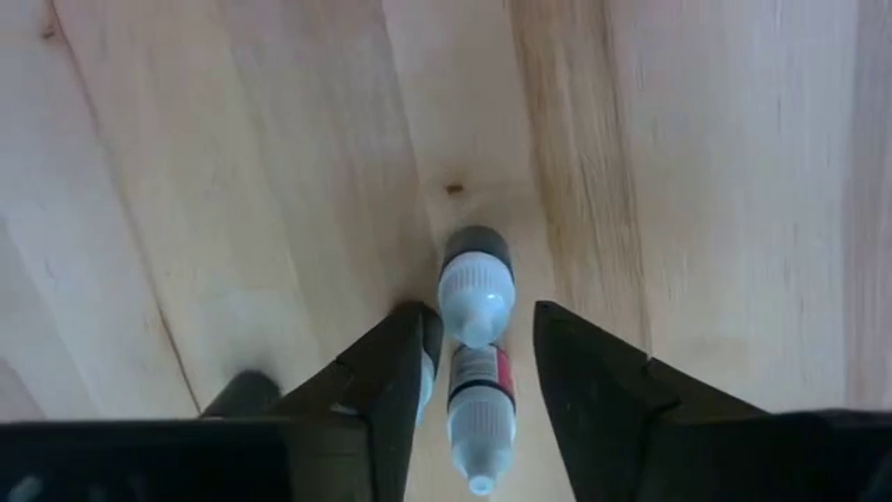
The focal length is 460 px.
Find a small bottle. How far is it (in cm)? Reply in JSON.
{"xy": [481, 384], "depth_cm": 11.9}
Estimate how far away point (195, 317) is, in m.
0.148
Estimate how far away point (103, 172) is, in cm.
13.5
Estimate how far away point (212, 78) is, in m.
0.125
